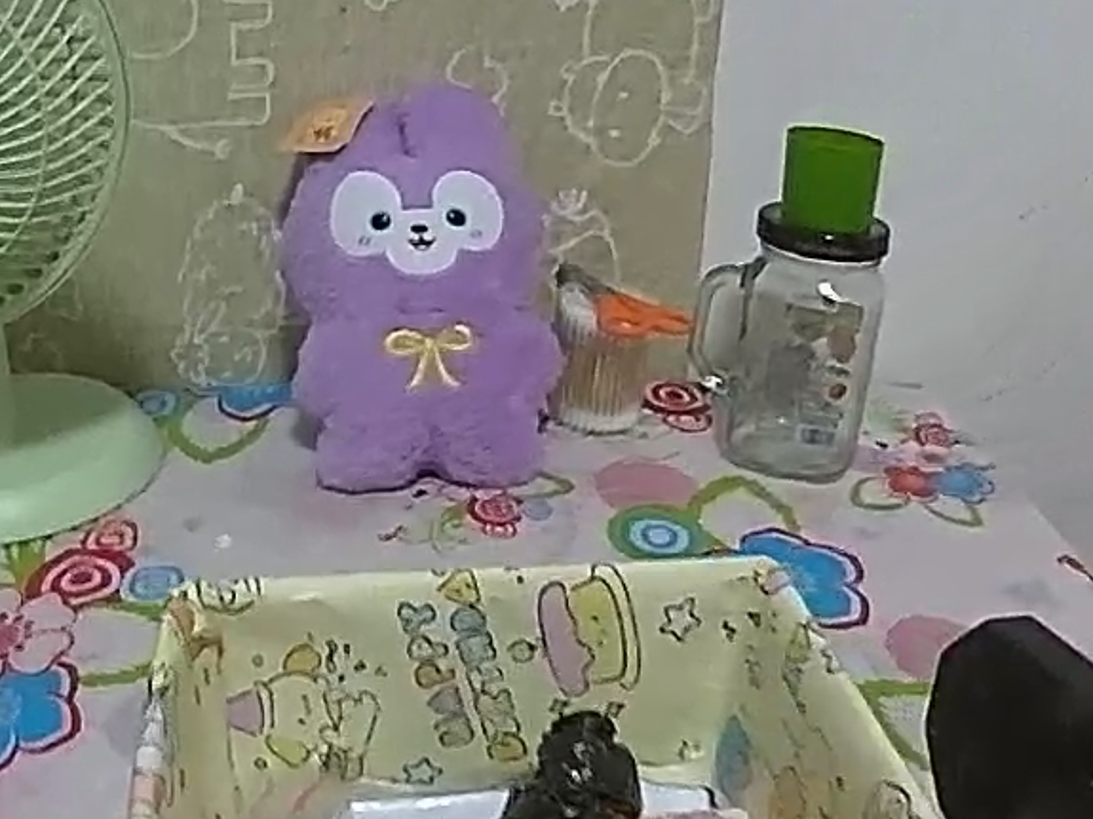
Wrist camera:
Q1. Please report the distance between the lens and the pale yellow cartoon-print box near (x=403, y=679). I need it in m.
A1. 0.364

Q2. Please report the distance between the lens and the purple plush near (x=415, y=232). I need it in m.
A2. 0.592

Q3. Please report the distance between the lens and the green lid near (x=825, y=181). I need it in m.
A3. 0.562

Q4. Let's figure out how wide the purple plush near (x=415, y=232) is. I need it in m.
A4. 0.128

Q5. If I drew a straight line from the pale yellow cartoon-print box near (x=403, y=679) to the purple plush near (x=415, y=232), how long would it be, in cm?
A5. 29.5

